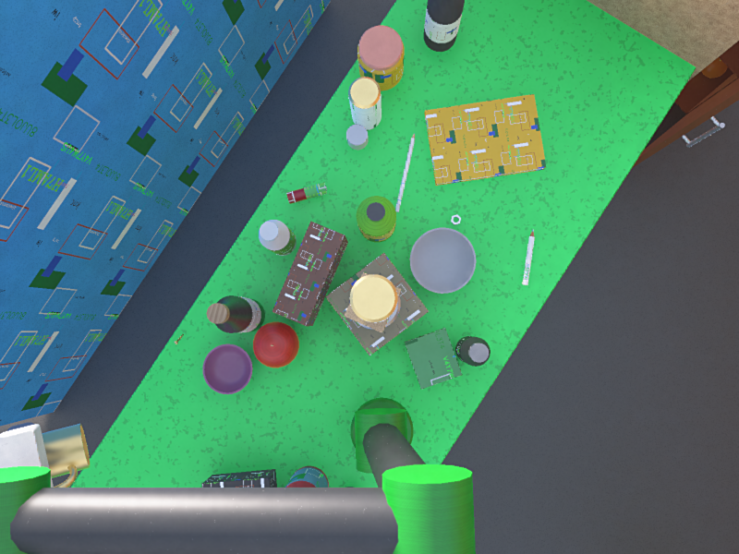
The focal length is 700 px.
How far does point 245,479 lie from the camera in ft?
3.806

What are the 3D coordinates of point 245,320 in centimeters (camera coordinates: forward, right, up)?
(110.0, -19.6, -6.9)

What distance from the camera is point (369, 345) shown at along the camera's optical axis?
117.5 cm

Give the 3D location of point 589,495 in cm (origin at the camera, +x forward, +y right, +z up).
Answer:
(197.0, 62.3, -61.7)

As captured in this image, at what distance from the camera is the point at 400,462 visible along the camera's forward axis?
0.774 m

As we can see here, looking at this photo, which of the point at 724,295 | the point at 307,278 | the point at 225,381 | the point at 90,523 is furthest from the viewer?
the point at 724,295

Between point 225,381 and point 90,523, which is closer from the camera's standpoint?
point 90,523

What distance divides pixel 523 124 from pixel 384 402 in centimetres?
54.9

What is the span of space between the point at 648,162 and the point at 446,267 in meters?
1.085

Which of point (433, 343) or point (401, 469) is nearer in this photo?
point (401, 469)

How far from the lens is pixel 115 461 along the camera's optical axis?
123.7 centimetres

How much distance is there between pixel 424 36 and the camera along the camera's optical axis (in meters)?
1.257

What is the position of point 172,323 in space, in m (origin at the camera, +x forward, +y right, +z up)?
(2.034, -0.576, -0.136)

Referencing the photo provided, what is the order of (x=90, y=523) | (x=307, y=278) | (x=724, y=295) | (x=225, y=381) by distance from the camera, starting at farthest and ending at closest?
(x=724, y=295)
(x=225, y=381)
(x=307, y=278)
(x=90, y=523)

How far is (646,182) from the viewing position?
79.72 inches

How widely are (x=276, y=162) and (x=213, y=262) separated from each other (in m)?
0.347

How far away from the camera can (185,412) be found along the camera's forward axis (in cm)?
124.0

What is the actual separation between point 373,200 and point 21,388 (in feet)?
3.679

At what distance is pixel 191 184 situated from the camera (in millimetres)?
1947

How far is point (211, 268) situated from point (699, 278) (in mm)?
1414

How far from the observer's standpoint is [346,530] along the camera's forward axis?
617 mm

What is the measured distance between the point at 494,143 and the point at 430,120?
0.402ft
